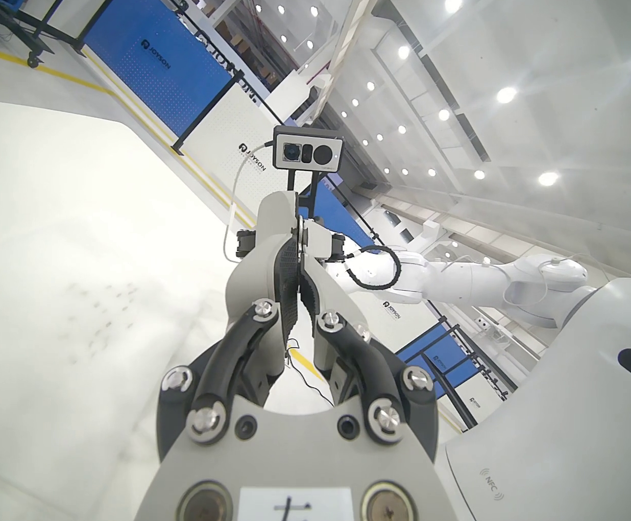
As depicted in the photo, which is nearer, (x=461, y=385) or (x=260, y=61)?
(x=461, y=385)

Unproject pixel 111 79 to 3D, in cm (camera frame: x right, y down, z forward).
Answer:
(-230.9, -205.0, 244.4)

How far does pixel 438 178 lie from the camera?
9.589 meters

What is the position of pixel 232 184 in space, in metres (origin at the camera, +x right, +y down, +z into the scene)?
(-1.074, -0.983, 3.063)

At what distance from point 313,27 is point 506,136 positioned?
737.9cm

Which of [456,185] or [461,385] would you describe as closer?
[461,385]

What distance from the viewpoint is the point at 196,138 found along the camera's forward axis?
2.777 meters

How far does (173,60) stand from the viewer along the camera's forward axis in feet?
7.988

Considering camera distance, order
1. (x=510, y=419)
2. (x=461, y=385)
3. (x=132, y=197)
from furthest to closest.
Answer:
(x=461, y=385)
(x=132, y=197)
(x=510, y=419)

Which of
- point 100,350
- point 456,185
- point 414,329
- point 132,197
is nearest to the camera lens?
point 100,350

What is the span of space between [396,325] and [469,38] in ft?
26.415

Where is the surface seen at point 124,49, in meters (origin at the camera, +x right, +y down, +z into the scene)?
(-2.081, -2.302, 2.327)

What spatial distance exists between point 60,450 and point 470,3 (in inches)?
385.81

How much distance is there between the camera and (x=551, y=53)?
507.7 centimetres

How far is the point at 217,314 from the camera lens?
16.25 inches

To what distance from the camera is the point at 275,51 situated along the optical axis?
8.467 m

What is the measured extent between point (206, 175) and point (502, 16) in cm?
812.6

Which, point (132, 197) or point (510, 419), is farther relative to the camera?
point (132, 197)

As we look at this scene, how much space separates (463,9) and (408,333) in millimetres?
8494

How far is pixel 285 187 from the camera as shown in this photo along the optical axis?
3138 millimetres

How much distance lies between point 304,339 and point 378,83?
31.184 feet

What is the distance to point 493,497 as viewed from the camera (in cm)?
28.7

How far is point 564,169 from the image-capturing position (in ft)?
20.435
